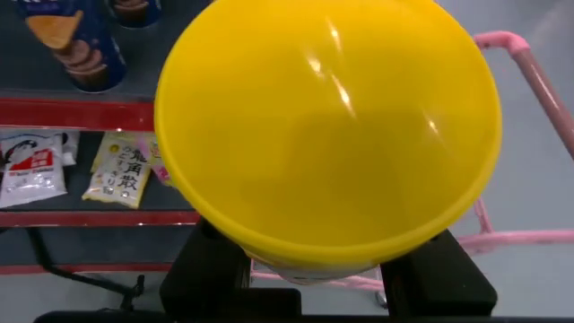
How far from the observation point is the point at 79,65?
31.0cm

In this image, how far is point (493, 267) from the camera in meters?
1.307

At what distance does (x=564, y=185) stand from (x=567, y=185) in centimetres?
1.7

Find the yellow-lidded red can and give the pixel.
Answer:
[327,126]

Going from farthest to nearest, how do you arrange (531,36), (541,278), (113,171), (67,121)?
(531,36)
(541,278)
(113,171)
(67,121)

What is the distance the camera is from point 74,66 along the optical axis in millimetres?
309

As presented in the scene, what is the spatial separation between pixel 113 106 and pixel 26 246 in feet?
3.362

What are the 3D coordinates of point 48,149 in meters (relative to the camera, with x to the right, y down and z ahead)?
(-0.574, -0.037, 0.710)

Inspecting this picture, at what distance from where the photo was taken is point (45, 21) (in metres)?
0.264

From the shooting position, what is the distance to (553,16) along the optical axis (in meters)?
2.373

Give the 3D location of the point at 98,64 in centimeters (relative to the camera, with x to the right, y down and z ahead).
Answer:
(-20.4, -11.0, 31.8)

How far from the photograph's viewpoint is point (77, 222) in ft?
2.350

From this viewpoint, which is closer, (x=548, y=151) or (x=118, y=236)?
(x=118, y=236)

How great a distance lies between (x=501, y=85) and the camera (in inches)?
73.92

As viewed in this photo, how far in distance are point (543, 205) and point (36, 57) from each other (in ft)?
6.912

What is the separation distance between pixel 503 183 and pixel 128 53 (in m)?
1.858

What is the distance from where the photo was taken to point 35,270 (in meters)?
1.011

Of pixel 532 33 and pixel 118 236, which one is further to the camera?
pixel 532 33
